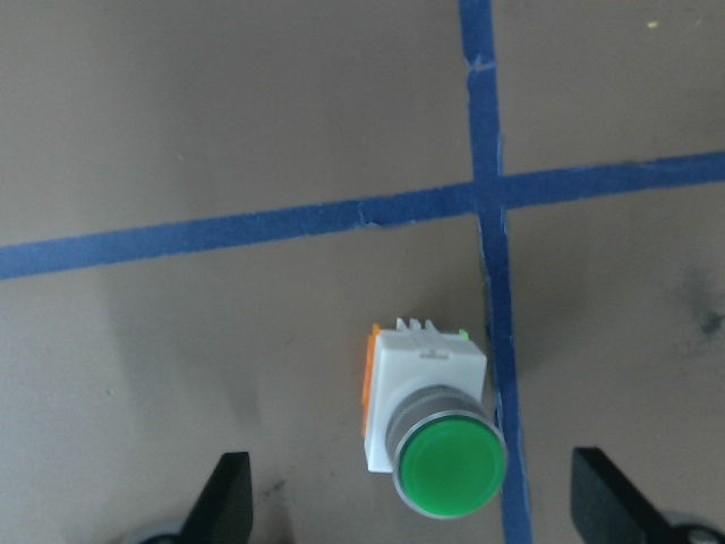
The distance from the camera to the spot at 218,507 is 4.6 in.
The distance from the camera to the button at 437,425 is 4.7 in.
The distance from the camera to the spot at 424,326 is 7.0 in.
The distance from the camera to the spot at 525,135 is 6.7 in.
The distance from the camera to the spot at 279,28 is 6.1 in.
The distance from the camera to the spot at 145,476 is 7.0 in.
